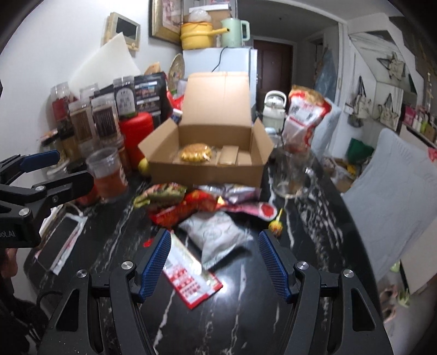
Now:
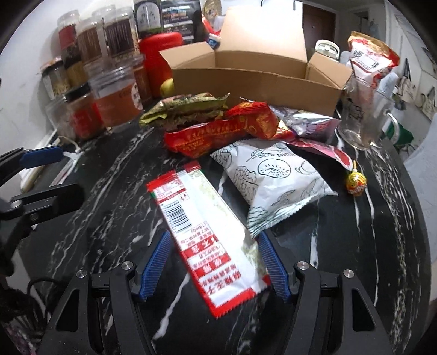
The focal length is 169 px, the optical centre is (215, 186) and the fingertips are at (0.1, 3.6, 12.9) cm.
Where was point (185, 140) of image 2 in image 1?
[163, 217]
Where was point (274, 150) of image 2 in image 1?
[213, 221]
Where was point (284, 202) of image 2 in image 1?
[220, 250]
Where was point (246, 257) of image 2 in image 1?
[202, 278]
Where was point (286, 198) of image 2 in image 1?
[220, 248]
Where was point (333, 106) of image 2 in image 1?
[259, 177]
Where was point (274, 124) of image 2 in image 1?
[214, 202]
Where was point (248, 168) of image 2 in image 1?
[198, 234]
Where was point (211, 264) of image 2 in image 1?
[184, 282]
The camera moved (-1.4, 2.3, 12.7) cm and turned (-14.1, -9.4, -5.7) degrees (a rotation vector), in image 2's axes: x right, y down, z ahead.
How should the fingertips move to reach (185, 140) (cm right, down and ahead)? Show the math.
Match in image 1: (163, 217)
Lens distortion: too large to triangulate
Depth by eye ≈ 15.6 cm
Right of the camera ≈ -2.8 cm
Down from the camera ≈ -4.4 cm
Offset = (right, down, depth) - fingertips = (-2.8, -4.4, 15.6) - (0.1, 3.6, 12.9) = (-2.9, -8.0, 2.7) cm
Is that point where the fingertips would close? no
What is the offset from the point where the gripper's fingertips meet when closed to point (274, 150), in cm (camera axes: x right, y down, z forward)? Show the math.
Match in image 1: (213, 221)
Lens distortion: too large to triangulate
Depth by eye ≈ 14.1 cm
Right of the camera ≈ 5.3 cm
Down from the camera ≈ -3.2 cm
Offset = (right, down, depth) - fingertips = (5.3, -3.2, 14.1) - (0.1, 3.6, 12.9) = (5.2, -6.8, 1.2) cm
Is that point where the fingertips would close? no
